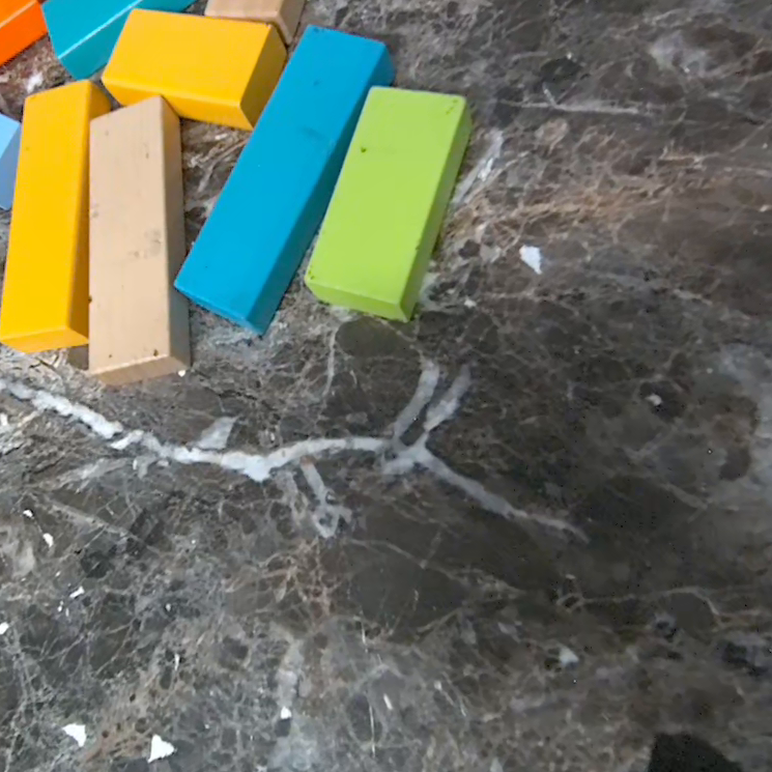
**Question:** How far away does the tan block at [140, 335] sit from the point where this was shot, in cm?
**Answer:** The tan block at [140, 335] sits about 21.7 cm away.

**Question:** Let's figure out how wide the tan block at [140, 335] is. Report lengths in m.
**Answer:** Approximately 0.033 m.

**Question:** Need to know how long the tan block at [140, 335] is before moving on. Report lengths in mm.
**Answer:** That's around 92 mm.

